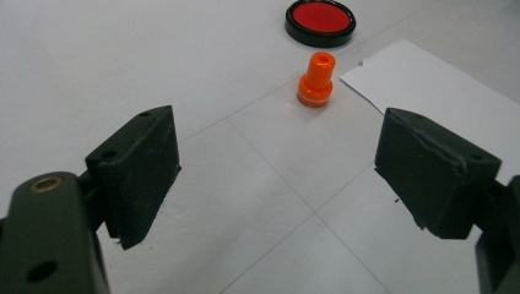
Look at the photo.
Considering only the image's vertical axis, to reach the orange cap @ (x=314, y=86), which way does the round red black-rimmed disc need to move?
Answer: Down.
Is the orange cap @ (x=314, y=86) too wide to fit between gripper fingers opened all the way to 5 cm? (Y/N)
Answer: N.
